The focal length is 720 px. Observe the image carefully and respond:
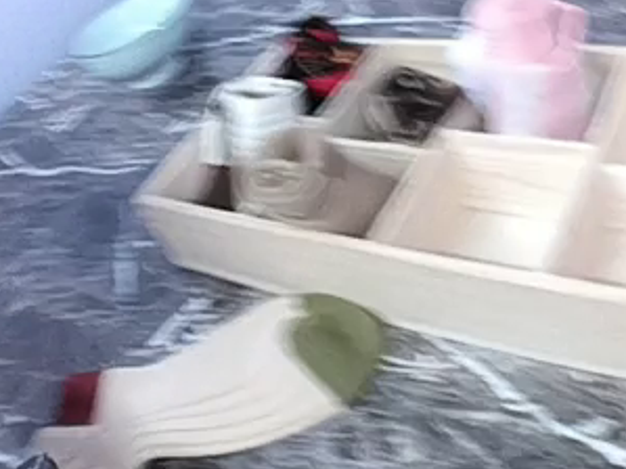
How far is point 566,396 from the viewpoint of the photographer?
0.908 ft

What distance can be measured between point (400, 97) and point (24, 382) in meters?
0.272

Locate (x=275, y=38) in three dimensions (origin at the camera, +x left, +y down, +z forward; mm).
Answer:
(34, -167, 599)

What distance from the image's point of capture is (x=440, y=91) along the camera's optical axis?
0.349 metres

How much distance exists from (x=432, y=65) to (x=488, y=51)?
0.095 m

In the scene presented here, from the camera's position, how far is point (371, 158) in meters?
0.340

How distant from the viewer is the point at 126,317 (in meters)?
0.410

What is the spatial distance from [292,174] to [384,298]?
0.070 m

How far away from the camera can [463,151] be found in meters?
0.337

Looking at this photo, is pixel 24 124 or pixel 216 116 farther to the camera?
pixel 24 124

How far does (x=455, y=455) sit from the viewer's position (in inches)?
10.94

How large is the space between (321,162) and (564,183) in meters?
0.112

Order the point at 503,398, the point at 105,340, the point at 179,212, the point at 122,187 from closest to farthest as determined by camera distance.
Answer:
the point at 503,398
the point at 179,212
the point at 105,340
the point at 122,187

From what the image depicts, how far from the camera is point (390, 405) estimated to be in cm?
30.7

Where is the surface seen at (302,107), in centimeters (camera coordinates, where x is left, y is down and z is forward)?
(0.6, -6.9, 38.6)

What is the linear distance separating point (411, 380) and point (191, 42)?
44.9 cm

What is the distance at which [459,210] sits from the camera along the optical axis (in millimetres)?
357

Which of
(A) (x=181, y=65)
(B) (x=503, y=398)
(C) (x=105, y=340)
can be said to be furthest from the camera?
(A) (x=181, y=65)

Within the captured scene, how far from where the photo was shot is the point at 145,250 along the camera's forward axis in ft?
1.472

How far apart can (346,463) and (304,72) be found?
0.213m

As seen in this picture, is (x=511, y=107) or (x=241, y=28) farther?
(x=241, y=28)

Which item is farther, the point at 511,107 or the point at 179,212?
the point at 179,212

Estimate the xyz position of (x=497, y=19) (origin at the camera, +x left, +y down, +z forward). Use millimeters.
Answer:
(-78, -91, 289)
